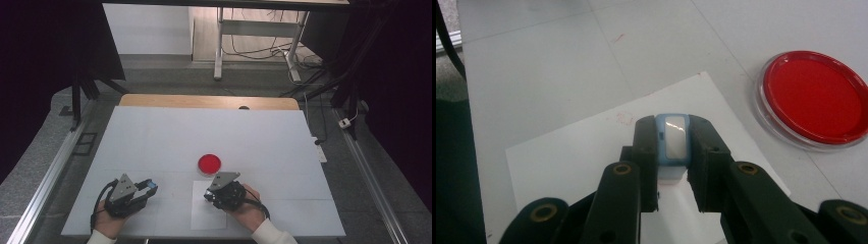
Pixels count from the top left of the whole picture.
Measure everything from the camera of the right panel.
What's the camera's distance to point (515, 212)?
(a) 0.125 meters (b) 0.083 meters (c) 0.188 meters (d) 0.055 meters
a
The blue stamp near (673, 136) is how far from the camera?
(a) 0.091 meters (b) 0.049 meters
a
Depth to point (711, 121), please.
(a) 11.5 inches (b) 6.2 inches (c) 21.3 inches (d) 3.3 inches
b
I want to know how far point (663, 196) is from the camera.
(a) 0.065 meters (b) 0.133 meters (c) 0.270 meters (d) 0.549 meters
b
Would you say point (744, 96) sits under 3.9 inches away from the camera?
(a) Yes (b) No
b
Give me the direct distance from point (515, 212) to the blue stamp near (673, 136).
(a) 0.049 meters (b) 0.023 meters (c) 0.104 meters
c
